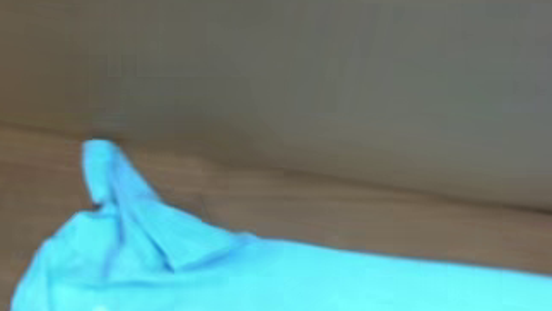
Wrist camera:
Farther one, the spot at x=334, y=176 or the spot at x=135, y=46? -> the spot at x=334, y=176
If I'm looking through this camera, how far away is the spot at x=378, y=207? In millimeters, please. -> 620 mm
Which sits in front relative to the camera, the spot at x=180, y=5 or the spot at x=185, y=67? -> the spot at x=180, y=5
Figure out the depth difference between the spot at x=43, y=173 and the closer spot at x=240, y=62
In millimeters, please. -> 105 mm
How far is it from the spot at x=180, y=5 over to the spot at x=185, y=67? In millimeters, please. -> 74 mm
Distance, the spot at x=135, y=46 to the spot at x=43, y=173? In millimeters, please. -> 205 mm
